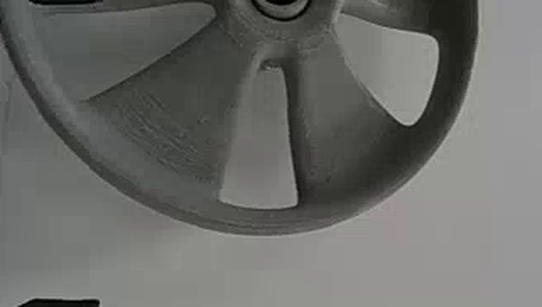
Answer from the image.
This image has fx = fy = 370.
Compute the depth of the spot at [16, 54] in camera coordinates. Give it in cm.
17.8 cm
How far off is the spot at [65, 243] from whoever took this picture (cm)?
29.4 cm
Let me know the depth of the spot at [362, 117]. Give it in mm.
238 mm
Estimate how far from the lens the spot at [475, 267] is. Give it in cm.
33.3 cm
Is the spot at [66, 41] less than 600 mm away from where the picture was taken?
yes
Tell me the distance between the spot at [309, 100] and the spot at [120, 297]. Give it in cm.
21.9 cm
